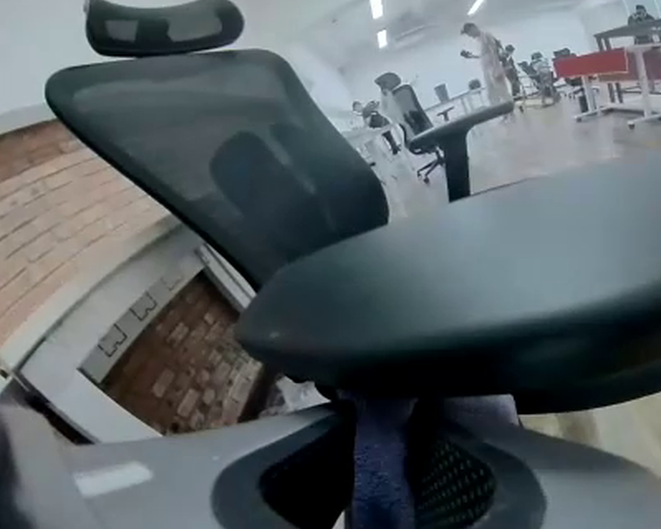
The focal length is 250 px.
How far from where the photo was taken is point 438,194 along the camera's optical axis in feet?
6.706

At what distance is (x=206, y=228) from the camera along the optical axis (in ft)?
0.913

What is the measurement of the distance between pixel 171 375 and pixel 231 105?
84.1 centimetres

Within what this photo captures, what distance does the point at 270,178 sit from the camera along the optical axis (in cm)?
37.2

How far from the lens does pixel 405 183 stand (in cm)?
291.1

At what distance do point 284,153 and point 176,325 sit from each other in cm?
79.2

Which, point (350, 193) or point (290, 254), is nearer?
point (290, 254)

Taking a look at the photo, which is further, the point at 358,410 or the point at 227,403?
the point at 227,403

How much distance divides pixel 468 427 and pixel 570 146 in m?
2.582

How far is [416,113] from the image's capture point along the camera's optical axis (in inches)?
82.45

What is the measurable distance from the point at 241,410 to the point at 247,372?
167 mm

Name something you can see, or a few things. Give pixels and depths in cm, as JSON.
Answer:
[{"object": "dark blue cloth", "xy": [381, 498], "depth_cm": 7.9}]

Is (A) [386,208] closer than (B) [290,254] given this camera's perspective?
No

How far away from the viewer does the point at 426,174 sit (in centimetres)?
256.0

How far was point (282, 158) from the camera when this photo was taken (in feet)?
1.334

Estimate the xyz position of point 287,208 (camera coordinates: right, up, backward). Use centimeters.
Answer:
(-6.3, 8.1, -36.9)

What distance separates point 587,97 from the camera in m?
1.690

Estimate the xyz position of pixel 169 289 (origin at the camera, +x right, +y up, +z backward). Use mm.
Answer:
(-476, -65, -707)
